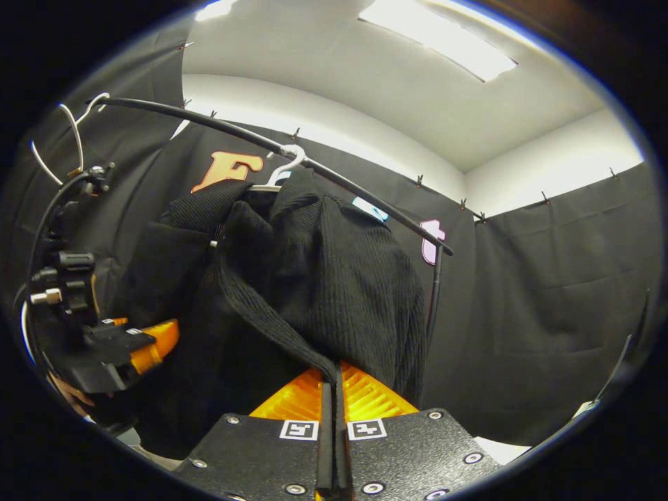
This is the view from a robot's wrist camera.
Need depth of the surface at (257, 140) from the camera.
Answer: 30.9cm
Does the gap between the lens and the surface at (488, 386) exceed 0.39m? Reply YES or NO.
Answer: YES
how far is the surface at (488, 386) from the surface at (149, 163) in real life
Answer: 208.7cm
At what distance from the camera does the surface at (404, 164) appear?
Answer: 213.0cm
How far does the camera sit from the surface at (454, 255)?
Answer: 117.9cm
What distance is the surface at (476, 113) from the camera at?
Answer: 159.3cm
